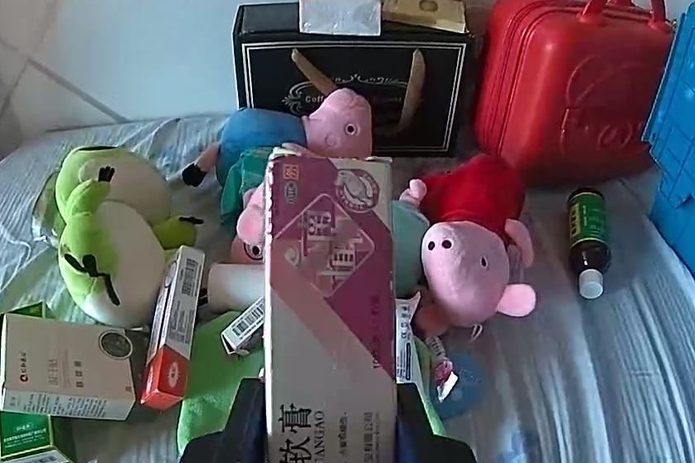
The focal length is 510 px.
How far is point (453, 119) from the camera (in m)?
0.62
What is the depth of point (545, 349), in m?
0.46
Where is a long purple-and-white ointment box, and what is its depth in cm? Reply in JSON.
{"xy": [331, 336], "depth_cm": 10.3}
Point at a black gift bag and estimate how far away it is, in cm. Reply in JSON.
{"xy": [352, 75], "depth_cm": 56.4}
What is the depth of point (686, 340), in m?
0.47
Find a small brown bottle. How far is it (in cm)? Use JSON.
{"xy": [589, 238], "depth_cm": 50.2}
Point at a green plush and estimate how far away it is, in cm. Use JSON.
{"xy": [108, 227], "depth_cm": 42.4}
